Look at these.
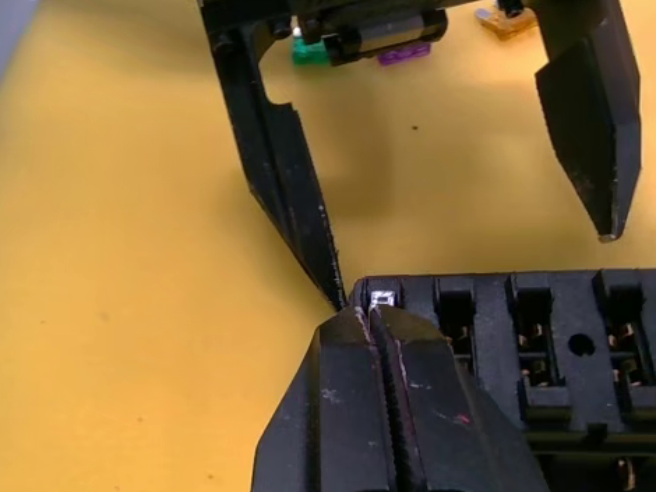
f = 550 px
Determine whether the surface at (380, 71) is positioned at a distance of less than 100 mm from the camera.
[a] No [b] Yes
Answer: [a] No
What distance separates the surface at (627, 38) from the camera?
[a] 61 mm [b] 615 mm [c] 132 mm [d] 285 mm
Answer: [c] 132 mm
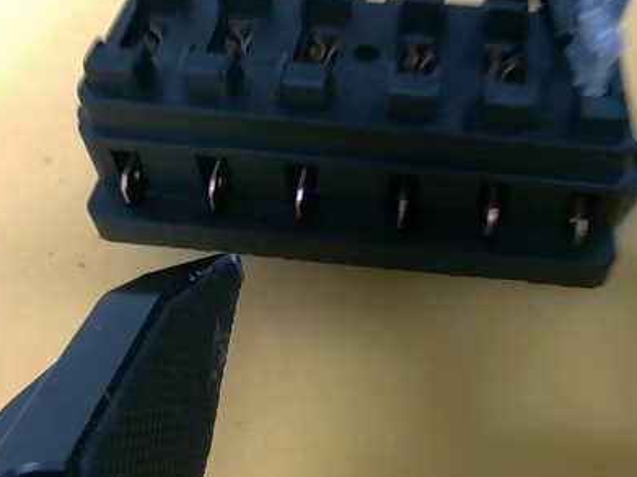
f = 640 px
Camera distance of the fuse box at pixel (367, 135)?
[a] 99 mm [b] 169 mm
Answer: [a] 99 mm
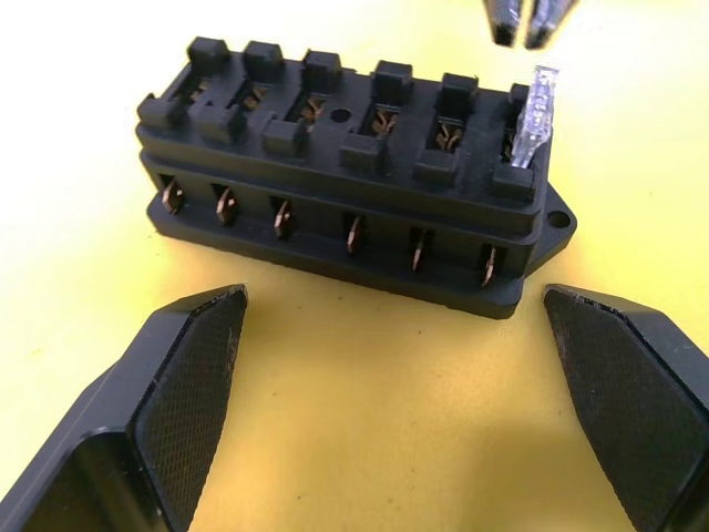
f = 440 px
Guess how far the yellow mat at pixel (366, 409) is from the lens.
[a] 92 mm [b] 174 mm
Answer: [a] 92 mm
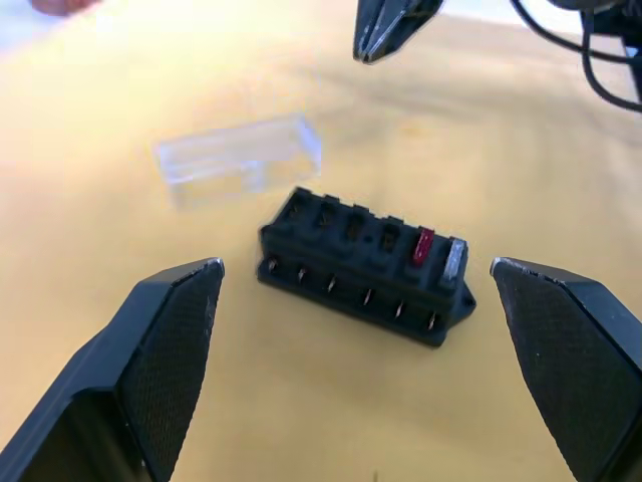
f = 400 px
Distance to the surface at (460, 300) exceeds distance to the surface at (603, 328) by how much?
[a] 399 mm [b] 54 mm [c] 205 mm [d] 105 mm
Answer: [d] 105 mm
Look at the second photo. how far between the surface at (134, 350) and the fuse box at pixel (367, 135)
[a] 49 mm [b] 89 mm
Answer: [a] 49 mm
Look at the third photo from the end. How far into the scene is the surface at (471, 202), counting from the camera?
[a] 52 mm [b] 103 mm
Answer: [b] 103 mm
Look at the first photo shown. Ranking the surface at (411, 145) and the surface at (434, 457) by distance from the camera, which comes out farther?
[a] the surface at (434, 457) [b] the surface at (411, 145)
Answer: [b] the surface at (411, 145)
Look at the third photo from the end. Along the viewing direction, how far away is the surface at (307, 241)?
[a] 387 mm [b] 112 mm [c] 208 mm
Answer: [b] 112 mm
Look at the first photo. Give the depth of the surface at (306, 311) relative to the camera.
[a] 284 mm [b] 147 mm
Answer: [b] 147 mm
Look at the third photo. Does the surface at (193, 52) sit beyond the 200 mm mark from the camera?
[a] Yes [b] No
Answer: [b] No
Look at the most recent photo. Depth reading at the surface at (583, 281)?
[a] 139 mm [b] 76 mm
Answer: [b] 76 mm
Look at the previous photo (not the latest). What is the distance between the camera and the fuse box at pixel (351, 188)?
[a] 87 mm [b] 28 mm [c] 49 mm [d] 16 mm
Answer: [a] 87 mm
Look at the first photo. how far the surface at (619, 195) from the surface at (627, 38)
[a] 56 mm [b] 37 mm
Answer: [b] 37 mm
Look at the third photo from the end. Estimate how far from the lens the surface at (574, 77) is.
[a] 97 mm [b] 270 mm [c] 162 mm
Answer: [a] 97 mm
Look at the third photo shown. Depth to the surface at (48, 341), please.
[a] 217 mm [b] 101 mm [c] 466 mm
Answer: [b] 101 mm
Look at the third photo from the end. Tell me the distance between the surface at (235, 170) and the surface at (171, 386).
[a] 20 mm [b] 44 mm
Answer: [b] 44 mm
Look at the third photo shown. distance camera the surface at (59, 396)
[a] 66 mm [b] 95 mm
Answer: [b] 95 mm
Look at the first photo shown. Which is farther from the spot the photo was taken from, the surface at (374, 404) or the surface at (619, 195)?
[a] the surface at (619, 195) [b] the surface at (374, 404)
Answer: [a] the surface at (619, 195)
